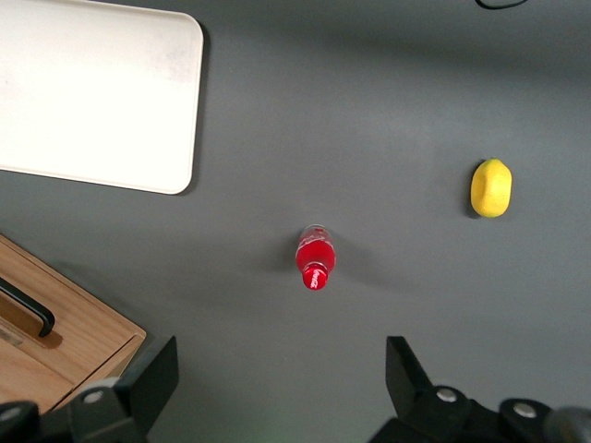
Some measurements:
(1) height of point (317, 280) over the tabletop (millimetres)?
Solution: Around 189 mm
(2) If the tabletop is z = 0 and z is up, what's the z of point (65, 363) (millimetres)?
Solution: Around 150 mm
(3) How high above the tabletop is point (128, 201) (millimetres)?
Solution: Around 0 mm
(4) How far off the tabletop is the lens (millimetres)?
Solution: Around 562 mm
